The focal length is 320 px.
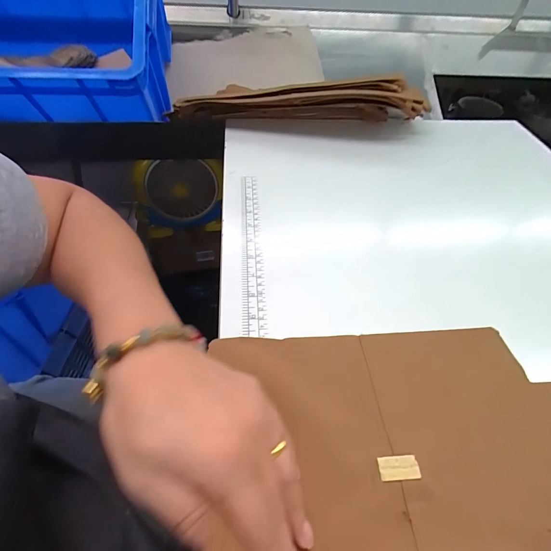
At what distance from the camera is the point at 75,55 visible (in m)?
0.615

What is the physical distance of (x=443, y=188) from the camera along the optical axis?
1.683 feet

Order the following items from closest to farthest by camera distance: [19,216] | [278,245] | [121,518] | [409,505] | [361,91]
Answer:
[409,505] → [19,216] → [121,518] → [361,91] → [278,245]

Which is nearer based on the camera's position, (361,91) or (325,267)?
(361,91)

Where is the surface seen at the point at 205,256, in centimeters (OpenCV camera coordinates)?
(-20.0, -5.3, 90.8)

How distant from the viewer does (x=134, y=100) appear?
19.33 inches

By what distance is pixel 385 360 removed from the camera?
0.907 ft

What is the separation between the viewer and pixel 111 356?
0.596ft

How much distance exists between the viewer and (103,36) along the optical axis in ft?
2.176

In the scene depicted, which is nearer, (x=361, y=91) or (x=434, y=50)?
(x=361, y=91)

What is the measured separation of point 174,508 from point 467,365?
249 millimetres

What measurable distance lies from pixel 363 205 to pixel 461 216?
16.9 cm

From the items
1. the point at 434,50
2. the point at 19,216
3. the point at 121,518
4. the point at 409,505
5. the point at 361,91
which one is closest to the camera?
the point at 409,505

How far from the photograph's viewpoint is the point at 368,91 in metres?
0.456

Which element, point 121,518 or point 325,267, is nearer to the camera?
point 121,518

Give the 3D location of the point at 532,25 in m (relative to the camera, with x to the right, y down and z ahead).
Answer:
(0.655, -0.637, 0.804)

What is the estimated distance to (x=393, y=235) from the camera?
59.3cm

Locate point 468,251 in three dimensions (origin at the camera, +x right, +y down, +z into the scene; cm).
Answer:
(35.6, -4.5, 58.2)

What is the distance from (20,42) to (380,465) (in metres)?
0.992

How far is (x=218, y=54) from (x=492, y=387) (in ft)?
2.626

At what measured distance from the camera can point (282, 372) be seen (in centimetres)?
25.7

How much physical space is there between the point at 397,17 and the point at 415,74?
0.499ft

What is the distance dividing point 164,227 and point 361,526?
32.53 inches
